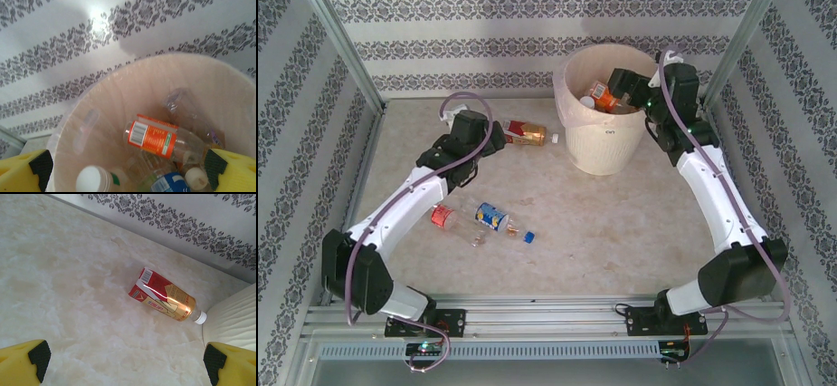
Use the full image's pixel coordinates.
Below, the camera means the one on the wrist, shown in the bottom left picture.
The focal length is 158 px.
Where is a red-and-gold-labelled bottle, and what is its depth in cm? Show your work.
Position in the image: (162, 300)
Opposite edges: (163, 313), (177, 286)
Apparent span = √((177 − 163)² + (313 − 286)²) = 30 px
Physical span ≈ 6.4 cm
Depth = focal length × physical span ÷ apparent span = 158 × 6.4 ÷ 30 = 33.7 cm
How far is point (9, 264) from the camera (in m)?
0.320
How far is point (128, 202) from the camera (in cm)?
40.5
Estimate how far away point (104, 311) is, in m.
0.337
